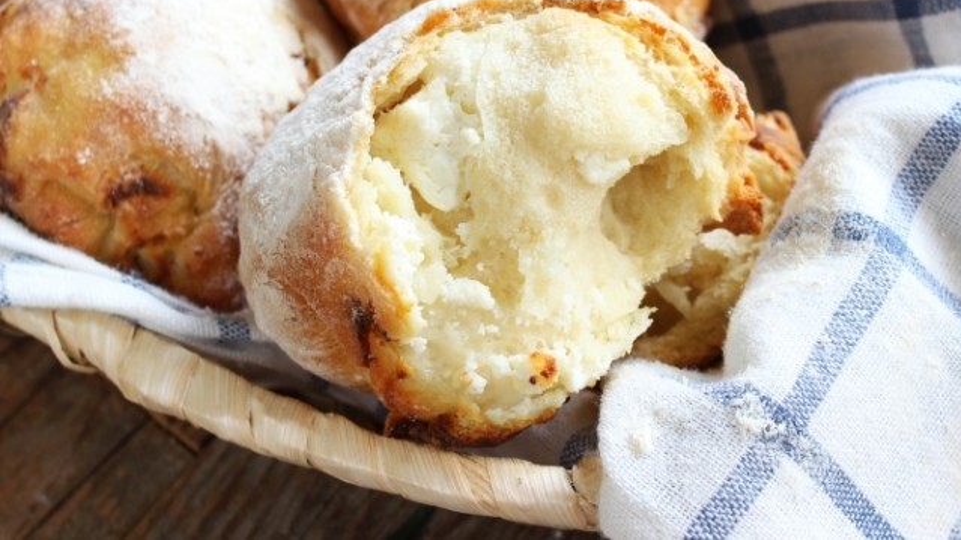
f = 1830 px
If I'm looking through this camera, how far away is the torn open bread roll at (494, 203)? Answer in mm. Digits only.
Answer:
304
How much jaw opening does the torn open bread roll at (494, 203) require? Answer in mm. Digits only.
Answer:
88
